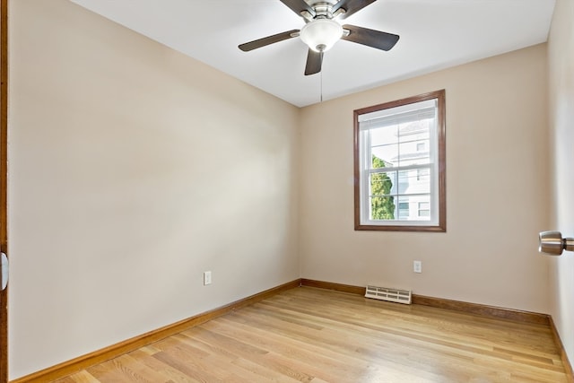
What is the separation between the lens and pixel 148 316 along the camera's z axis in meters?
2.36

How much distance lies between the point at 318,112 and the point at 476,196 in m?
2.05

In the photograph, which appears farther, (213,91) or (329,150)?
(329,150)

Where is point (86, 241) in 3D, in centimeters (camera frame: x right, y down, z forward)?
(-130, 33, 203)

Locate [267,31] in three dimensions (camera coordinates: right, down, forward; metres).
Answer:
(-0.15, -1.22, 2.39)

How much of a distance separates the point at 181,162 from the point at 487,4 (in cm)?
251

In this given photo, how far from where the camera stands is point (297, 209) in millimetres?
4098

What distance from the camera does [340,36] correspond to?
204cm

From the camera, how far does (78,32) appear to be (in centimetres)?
204

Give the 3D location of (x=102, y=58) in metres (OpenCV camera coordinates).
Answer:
(-1.27, -0.92, 2.16)

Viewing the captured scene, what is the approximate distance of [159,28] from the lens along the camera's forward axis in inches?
91.4

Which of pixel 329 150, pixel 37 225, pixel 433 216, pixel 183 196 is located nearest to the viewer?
pixel 37 225

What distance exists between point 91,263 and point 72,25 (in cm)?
154

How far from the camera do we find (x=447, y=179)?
3.04 metres

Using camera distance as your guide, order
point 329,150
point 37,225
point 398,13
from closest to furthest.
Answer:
point 37,225, point 398,13, point 329,150

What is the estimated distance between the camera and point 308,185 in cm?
406

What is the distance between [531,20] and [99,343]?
12.4 feet

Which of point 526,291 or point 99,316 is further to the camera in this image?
point 526,291

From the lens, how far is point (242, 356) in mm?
2121

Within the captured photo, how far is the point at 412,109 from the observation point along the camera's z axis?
3316 millimetres

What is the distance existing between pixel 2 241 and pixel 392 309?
9.93 ft

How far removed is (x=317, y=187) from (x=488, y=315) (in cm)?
217

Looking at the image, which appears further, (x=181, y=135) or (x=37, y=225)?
(x=181, y=135)
